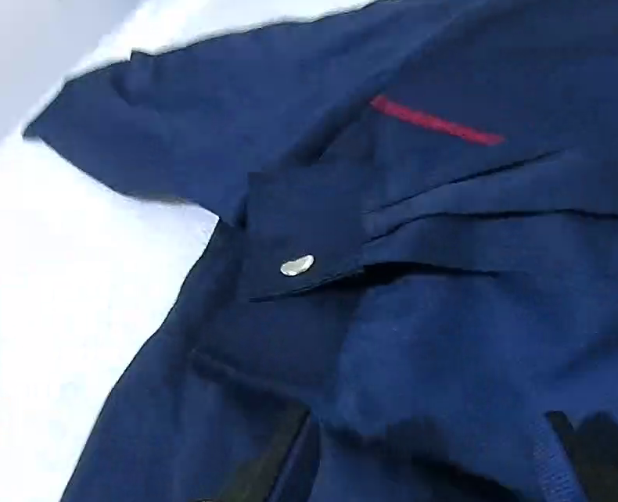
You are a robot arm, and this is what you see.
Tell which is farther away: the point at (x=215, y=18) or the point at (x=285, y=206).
point at (x=215, y=18)
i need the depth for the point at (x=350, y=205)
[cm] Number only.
19.6
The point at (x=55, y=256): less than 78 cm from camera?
Yes.
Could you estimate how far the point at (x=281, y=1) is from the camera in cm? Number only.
41.8
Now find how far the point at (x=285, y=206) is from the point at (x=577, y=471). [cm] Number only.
16.2
